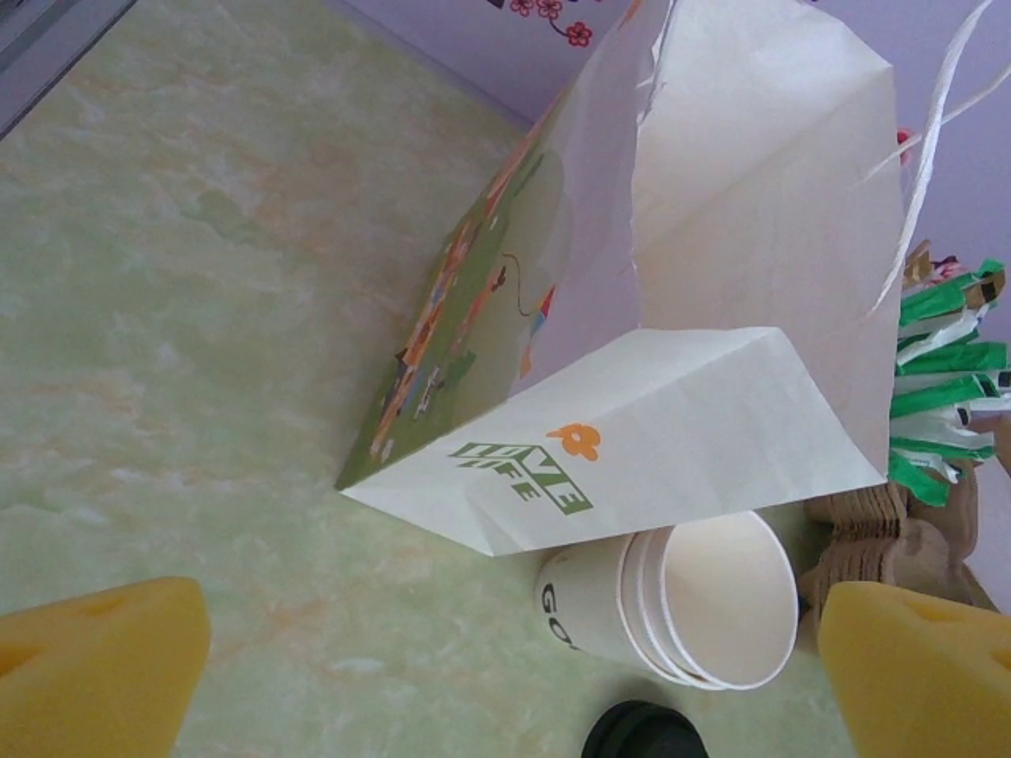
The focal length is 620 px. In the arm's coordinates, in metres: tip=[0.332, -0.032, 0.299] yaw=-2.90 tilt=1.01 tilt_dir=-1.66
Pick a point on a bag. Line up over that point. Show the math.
Bag: pixel (602, 378)
Spot straight below the gripper: (265, 622)
Offset right in the image ≈ 0.060 m
Offset up in the image ≈ 0.068 m
Image right, in the arm's axes = (cos(yaw), sin(yaw)) = (cos(-2.90), sin(-2.90)) = (-0.971, -0.239)
Image up, in the arm's axes = (-sin(yaw), cos(yaw)) = (0.239, -0.971)
Move = offset right * image right + offset up * image up = 0.060 * (-0.971, -0.239) + 0.068 * (0.239, -0.971) = (-0.042, -0.080) m
Goal = tip + move = (0.332, -0.032) + (-0.042, -0.080) = (0.290, -0.112) m
Length of the move = sqrt((-0.042)^2 + (-0.080)^2) = 0.090 m
Lined up to begin with (within 0.02 m)? 0.090 >= 0.02, so no
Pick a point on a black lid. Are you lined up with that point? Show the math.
Black lid: pixel (634, 730)
Spot straight below the gripper: (265, 622)
Offset right in the image ≈ 0.218 m
Offset up in the image ≈ -0.054 m
Image right, in the arm's axes = (cos(yaw), sin(yaw)) = (cos(-2.90), sin(-2.90)) = (-0.971, -0.239)
Image up, in the arm's axes = (-sin(yaw), cos(yaw)) = (0.239, -0.971)
Move = offset right * image right + offset up * image up = 0.218 * (-0.971, -0.239) + (-0.054) * (0.239, -0.971) = (-0.225, 0.000) m
Goal = tip + move = (0.332, -0.032) + (-0.225, 0.000) = (0.107, -0.032) m
Length of the move = sqrt((-0.225)^2 + 0.000^2) = 0.225 m
Lined up (within 0.02 m)? 0.225 >= 0.02, so no
